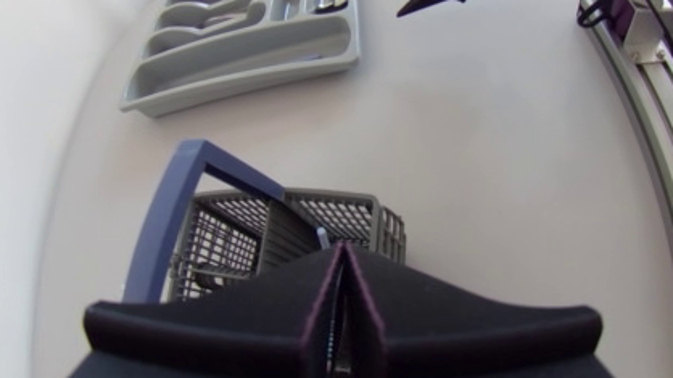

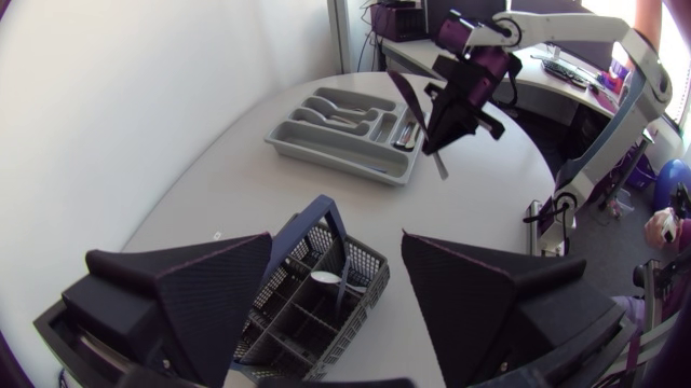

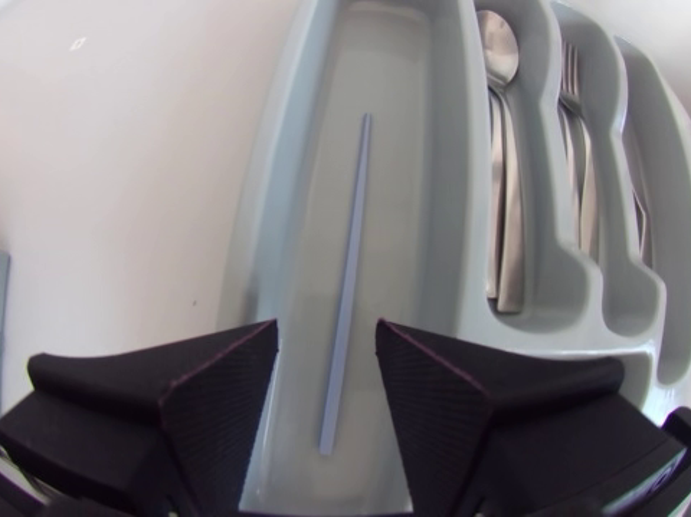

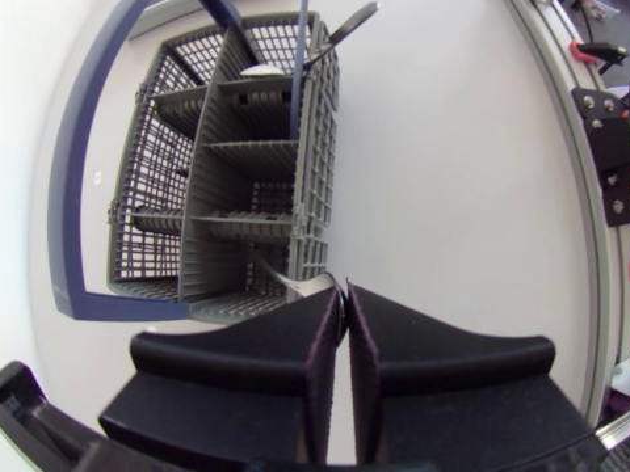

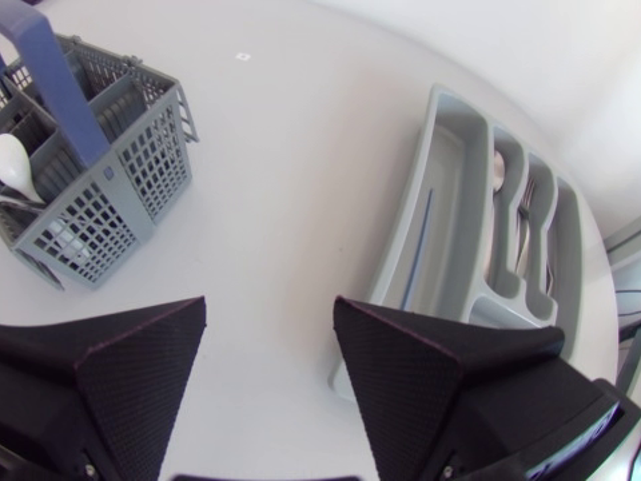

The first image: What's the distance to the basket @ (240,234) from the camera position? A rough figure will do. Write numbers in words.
thirty-three centimetres

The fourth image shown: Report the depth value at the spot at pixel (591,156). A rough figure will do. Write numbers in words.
twenty centimetres

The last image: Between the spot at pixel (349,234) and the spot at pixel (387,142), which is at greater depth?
the spot at pixel (387,142)

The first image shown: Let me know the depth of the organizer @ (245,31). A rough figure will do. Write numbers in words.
forty-four centimetres

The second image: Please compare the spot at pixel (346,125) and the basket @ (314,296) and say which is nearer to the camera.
the basket @ (314,296)

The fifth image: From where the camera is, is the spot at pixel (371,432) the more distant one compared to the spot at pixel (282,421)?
no

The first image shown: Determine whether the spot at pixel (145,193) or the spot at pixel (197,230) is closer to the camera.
the spot at pixel (197,230)

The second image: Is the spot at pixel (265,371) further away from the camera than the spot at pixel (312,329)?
no

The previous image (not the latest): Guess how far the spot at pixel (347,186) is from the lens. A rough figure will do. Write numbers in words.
twenty-eight centimetres

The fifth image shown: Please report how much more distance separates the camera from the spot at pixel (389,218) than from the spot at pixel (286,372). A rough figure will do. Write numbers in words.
eight centimetres

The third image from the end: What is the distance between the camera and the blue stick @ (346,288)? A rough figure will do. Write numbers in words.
fifteen centimetres

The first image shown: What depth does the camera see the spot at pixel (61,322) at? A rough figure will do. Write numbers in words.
forty-two centimetres

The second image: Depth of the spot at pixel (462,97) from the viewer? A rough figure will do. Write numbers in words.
twenty-nine centimetres

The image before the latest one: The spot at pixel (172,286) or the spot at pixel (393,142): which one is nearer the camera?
the spot at pixel (172,286)

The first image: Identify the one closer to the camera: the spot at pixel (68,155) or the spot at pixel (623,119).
the spot at pixel (623,119)

